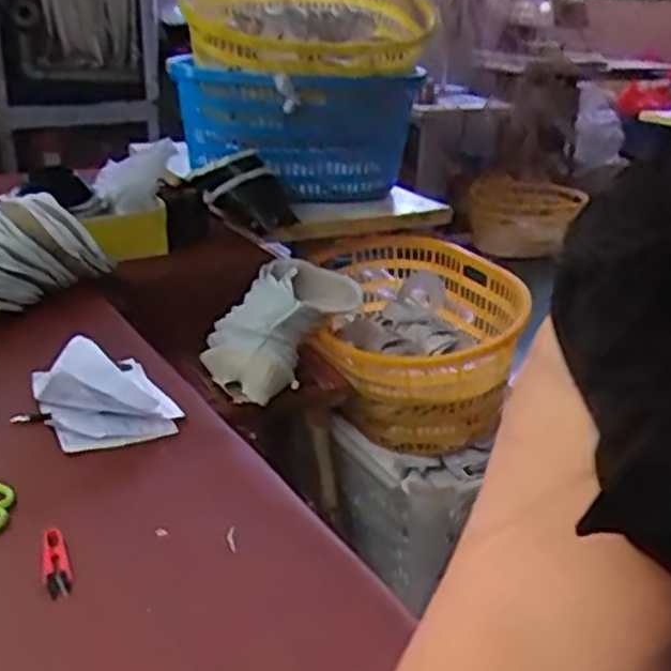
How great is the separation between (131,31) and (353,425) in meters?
1.481

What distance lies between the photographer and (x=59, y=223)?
52.87 inches

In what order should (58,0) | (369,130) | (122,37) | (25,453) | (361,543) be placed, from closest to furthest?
(25,453) < (361,543) < (369,130) < (58,0) < (122,37)

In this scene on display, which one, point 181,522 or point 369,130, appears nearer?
point 181,522

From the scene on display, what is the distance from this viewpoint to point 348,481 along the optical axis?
5.310ft

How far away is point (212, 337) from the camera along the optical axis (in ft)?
4.982

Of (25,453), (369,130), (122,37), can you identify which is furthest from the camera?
(122,37)

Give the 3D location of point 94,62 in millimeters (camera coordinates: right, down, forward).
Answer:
(-694, -785, 2393)

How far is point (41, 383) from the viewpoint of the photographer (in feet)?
3.516

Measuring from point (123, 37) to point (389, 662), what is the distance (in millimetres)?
2106

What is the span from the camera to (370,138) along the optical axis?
1.778m

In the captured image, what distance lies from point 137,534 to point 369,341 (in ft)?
3.367

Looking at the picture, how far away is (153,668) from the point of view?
28.98 inches

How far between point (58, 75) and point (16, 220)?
1247 mm

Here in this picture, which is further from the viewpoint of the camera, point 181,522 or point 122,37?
point 122,37

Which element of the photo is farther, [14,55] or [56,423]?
[14,55]

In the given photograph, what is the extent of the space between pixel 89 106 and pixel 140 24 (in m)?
0.284

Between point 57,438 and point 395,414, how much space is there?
76.1cm

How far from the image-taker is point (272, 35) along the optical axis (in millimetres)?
1694

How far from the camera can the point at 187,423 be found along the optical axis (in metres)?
1.047

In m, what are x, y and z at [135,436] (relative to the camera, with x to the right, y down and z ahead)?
(-0.253, 0.127, 1.024)

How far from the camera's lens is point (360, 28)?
1.740 metres

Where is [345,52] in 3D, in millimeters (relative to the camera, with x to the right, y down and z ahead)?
(19, -571, 1690)
